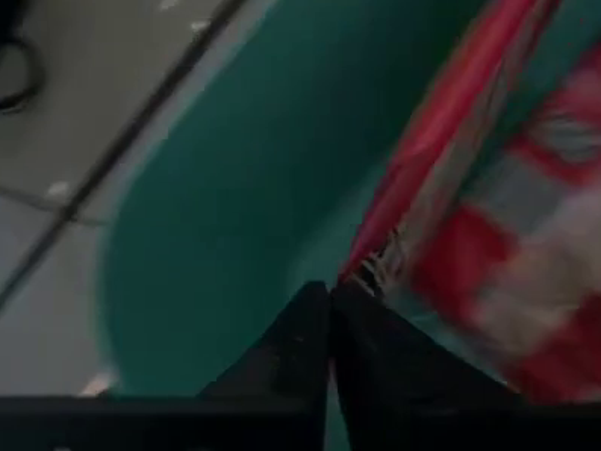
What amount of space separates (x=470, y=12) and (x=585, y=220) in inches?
3.76

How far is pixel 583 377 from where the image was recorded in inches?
7.17

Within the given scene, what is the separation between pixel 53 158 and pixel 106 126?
246mm

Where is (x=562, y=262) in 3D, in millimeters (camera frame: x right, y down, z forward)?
(102, 14, 191)

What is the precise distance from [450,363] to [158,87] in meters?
1.568

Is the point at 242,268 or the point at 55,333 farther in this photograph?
the point at 55,333

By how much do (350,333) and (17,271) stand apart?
182.3 centimetres

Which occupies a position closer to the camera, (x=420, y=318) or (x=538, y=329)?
(x=538, y=329)

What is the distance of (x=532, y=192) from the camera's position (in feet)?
0.657

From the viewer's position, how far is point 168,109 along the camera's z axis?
146.8cm

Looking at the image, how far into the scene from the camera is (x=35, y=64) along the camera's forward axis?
5.725 feet

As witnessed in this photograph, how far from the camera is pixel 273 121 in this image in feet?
0.567

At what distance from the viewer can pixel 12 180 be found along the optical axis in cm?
171.0

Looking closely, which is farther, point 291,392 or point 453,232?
point 453,232

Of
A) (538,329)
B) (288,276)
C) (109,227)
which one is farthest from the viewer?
(288,276)

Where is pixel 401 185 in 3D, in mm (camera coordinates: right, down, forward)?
(23, -9, 113)

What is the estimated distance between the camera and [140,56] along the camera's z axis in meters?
1.552

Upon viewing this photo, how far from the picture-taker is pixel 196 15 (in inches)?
58.32

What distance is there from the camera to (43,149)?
167.3cm

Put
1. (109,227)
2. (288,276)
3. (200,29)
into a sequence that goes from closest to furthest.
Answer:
(109,227) → (288,276) → (200,29)

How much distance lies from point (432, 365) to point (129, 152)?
1.559 meters

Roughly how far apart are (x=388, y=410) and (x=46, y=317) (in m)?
1.707

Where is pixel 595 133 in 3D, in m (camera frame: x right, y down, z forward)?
(0.117, -0.036, 0.195)
